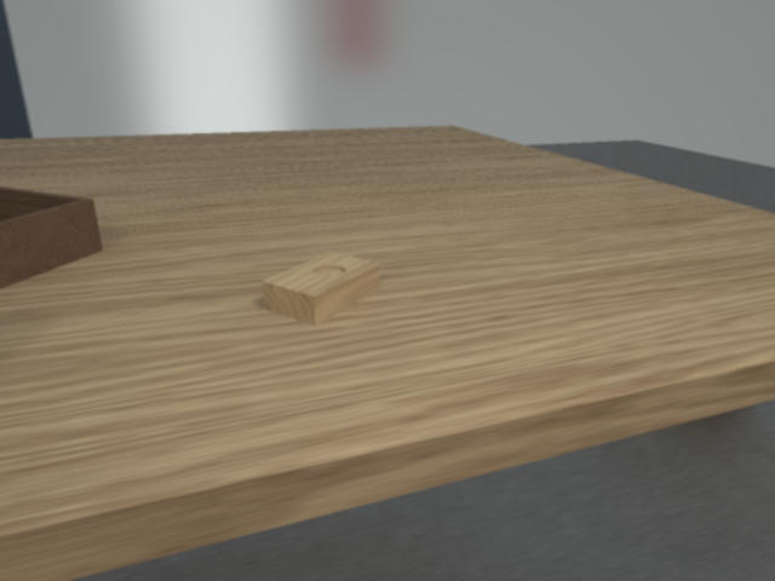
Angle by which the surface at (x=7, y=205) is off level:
90 deg
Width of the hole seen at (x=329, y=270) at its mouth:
0.8 in
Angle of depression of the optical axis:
23 deg
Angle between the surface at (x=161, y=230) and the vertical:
90 deg
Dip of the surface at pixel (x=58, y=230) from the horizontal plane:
90 deg
